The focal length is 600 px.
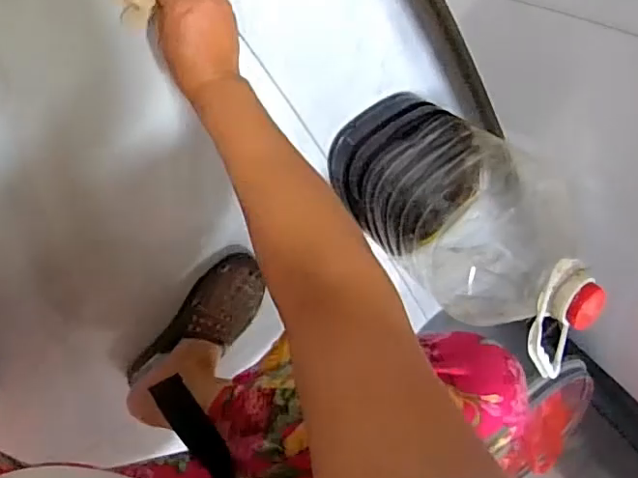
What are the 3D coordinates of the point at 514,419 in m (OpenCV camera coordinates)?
(0.155, 0.138, 0.420)

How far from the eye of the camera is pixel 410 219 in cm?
59.9

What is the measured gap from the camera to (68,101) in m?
0.544

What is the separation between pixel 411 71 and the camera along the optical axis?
28.99 inches

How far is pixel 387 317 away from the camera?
1.223 ft

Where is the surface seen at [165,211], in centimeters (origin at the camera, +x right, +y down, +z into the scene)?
(-17.2, -3.0, 65.1)

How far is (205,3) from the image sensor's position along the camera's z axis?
0.476 m

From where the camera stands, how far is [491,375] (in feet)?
1.418

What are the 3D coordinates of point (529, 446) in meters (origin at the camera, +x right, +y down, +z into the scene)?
(0.319, 0.300, 0.780)

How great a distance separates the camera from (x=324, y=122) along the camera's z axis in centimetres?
70.3

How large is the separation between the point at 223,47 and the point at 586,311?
0.410 m

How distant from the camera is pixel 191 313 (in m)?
0.719

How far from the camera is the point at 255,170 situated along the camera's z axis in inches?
17.64

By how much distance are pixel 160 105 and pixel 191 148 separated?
2.44 inches
